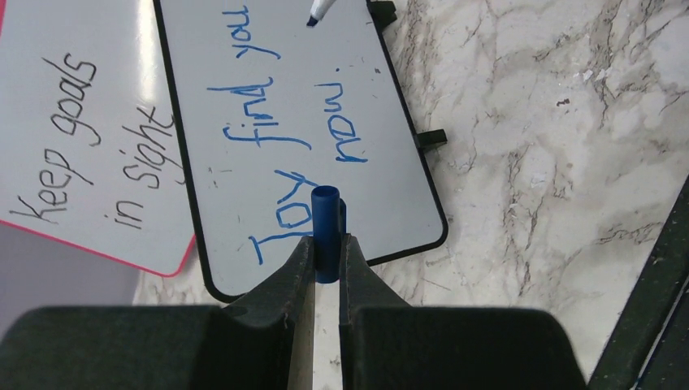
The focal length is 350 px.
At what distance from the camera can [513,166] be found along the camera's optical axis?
12.24 inches

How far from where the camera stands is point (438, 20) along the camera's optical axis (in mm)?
360

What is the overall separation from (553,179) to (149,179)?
508 mm

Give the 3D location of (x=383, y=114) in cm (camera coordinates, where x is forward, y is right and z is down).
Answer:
(33.7, 3.4, -8.1)

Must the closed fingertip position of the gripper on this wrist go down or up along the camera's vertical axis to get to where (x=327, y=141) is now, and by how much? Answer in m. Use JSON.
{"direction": "up", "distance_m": 0.069}

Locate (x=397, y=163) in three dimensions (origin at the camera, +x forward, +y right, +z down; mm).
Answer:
(326, 46, -32)

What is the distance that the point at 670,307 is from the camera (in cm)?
24.6

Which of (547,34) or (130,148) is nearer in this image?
(547,34)

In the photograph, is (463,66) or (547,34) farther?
(463,66)

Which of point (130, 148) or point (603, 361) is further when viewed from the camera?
point (130, 148)

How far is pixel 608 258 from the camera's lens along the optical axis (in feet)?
0.876

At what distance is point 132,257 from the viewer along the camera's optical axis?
560 mm

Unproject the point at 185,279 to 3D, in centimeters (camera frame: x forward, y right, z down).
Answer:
(60.5, -28.0, 14.1)

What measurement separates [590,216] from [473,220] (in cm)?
9.2

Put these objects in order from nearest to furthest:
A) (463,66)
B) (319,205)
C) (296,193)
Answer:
(319,205), (296,193), (463,66)

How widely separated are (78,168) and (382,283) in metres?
0.559

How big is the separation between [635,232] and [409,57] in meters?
0.259

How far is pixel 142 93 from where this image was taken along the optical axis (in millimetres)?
456

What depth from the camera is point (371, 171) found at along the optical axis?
31.4 centimetres

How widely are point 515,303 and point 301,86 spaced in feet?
0.881

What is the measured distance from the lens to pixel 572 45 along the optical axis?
28.9cm

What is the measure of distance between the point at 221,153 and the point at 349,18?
0.200 metres

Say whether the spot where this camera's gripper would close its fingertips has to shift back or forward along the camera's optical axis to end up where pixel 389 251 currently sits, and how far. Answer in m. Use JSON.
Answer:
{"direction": "forward", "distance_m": 0.147}

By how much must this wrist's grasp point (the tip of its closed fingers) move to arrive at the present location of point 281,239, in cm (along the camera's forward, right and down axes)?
(12.3, -4.4, 1.3)

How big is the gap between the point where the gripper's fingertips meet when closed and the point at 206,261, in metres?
0.141

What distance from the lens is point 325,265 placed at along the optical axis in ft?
0.464

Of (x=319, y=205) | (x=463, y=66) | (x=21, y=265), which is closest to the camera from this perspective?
(x=319, y=205)
